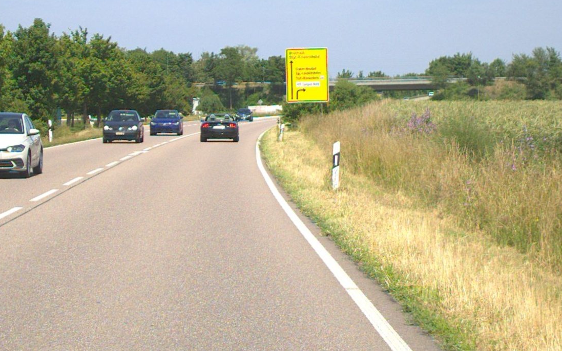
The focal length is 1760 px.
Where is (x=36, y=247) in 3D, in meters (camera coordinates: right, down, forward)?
(-2.67, 0.78, 19.06)

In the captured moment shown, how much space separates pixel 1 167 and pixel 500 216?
17.7m

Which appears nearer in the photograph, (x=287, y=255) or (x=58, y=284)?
(x=58, y=284)

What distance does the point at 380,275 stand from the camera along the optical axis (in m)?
16.2

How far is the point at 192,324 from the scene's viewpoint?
12444 mm

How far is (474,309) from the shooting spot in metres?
12.9

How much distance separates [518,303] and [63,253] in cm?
653

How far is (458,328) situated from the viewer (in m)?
11.9

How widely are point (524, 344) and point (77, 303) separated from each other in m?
4.04

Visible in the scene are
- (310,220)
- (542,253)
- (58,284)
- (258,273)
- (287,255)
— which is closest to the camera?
(58,284)

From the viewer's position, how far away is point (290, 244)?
19646mm

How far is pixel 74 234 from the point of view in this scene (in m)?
20.9

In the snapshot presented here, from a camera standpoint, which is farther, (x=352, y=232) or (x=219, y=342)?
(x=352, y=232)

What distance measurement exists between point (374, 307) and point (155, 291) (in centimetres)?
199

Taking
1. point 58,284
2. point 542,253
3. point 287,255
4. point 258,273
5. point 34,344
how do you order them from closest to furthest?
1. point 34,344
2. point 58,284
3. point 258,273
4. point 287,255
5. point 542,253

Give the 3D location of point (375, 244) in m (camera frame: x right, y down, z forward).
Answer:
(1.01, 0.74, 18.84)

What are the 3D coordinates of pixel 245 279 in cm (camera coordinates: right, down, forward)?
(-32, 93, 1581)

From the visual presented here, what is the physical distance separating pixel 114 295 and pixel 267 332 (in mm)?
2473

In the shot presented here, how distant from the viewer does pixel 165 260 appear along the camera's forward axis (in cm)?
1761

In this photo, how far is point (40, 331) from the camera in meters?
12.0

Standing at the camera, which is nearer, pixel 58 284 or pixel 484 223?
pixel 58 284

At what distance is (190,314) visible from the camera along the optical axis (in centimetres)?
1299

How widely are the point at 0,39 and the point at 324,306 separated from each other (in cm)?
5605
